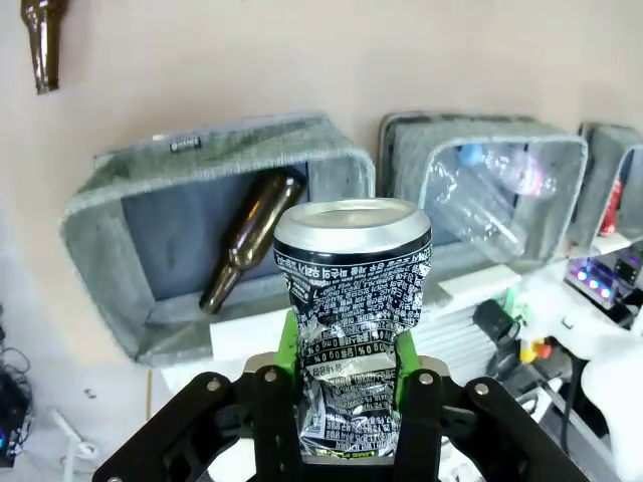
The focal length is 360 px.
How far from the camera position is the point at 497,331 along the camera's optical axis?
31.37 inches

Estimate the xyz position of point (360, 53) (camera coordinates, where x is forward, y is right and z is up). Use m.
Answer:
(0.367, 0.043, 0.215)

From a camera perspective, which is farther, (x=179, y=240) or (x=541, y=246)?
(x=541, y=246)

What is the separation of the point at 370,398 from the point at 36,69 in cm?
38.8

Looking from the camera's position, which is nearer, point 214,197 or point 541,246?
point 214,197

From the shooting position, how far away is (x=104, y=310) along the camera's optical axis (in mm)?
325

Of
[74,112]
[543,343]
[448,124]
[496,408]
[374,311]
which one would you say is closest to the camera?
[496,408]

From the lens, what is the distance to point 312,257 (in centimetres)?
10.6

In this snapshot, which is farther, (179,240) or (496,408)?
(179,240)

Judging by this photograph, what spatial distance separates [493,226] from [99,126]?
1.783 feet

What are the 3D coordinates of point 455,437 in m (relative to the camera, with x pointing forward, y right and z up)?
(0.097, 0.042, -0.059)

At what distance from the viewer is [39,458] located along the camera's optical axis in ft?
3.81

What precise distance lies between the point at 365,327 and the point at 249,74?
1.063 feet

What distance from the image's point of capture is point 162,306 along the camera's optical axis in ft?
1.42

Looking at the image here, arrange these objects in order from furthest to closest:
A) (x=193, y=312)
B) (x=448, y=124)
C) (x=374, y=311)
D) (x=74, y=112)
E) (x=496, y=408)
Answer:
(x=193, y=312) → (x=448, y=124) → (x=74, y=112) → (x=374, y=311) → (x=496, y=408)

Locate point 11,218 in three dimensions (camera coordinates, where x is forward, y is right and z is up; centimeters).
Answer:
(32.6, -37.6, 3.4)

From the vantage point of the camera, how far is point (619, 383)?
53.5 cm

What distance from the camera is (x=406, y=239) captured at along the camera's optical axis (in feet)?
0.35

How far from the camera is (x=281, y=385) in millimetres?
100

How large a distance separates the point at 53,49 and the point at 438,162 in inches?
18.08

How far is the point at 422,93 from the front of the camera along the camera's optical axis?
16.10 inches

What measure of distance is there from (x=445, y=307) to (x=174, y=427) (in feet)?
1.44

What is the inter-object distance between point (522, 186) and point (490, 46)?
0.20 m
